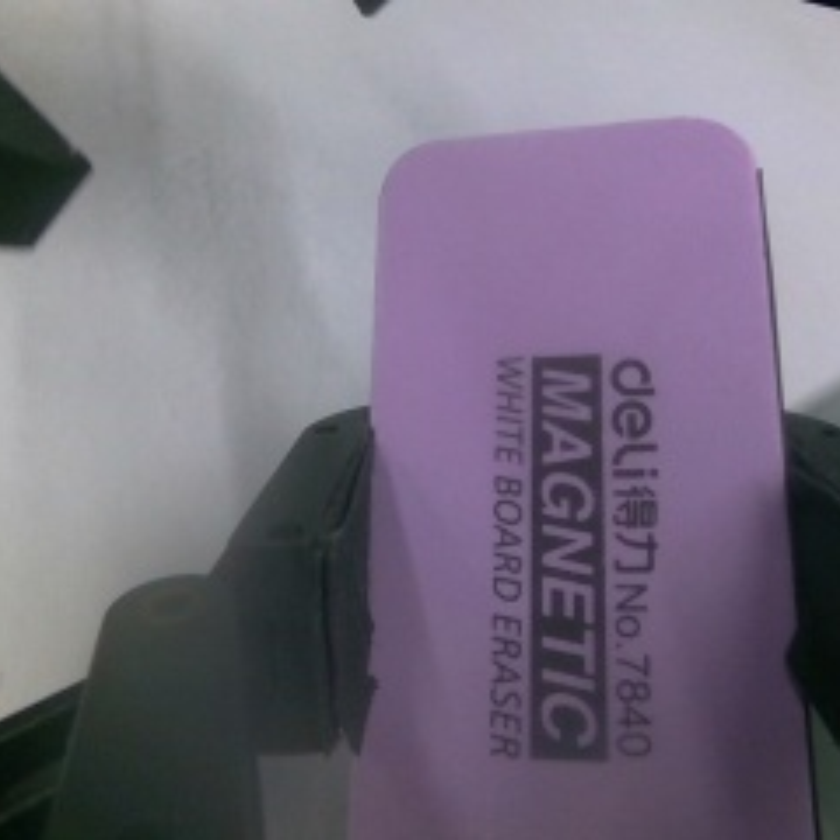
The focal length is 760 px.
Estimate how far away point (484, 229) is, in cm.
8.9
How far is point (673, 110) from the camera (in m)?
0.273
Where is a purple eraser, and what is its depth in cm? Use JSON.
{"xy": [589, 715], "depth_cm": 7.4}
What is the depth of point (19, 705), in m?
0.110
